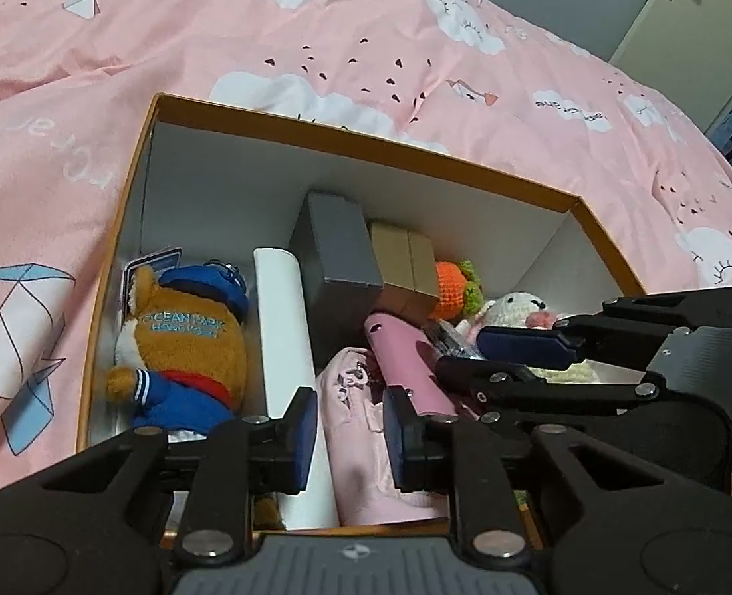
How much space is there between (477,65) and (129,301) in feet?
2.167

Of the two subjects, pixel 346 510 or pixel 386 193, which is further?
pixel 386 193

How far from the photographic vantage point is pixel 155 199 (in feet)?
0.876

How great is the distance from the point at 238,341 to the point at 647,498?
18.9 centimetres

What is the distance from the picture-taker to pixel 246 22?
531 millimetres

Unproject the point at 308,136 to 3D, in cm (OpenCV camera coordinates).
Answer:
(-3.1, -8.8, 26.1)

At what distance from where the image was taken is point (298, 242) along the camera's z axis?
0.285 meters

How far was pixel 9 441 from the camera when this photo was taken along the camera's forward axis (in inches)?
7.40

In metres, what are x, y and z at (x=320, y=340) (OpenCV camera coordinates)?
(-0.024, 0.023, 0.266)

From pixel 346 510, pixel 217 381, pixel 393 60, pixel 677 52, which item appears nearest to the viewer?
pixel 346 510

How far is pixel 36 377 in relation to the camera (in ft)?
0.715

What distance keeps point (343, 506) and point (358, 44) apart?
0.543 meters

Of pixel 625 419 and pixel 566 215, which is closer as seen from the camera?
pixel 625 419

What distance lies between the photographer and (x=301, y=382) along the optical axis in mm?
212

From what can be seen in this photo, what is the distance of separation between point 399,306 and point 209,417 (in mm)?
139

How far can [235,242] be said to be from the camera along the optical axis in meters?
0.303

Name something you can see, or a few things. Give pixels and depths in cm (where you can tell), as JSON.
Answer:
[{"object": "white roll", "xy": [285, 361], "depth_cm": 21.5}, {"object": "gold box", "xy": [409, 262], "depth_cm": 30.1}, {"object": "brown plush bear", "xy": [186, 341], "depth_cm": 20.2}, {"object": "white plush", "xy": [519, 312]}, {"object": "pink case", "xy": [406, 361], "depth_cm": 23.5}, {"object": "orange-rimmed cardboard box", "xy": [352, 139], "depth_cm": 26.9}]

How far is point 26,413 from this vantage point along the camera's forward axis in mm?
202
